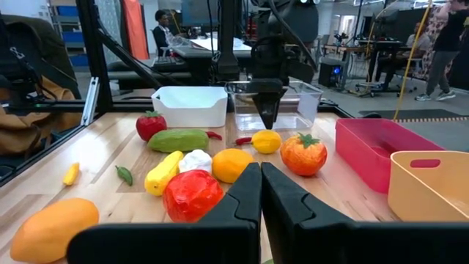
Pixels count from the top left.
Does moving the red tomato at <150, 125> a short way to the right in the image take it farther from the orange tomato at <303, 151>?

no

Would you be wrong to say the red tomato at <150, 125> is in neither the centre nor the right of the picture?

no

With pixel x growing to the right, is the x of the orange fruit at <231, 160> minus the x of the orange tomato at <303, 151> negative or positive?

negative

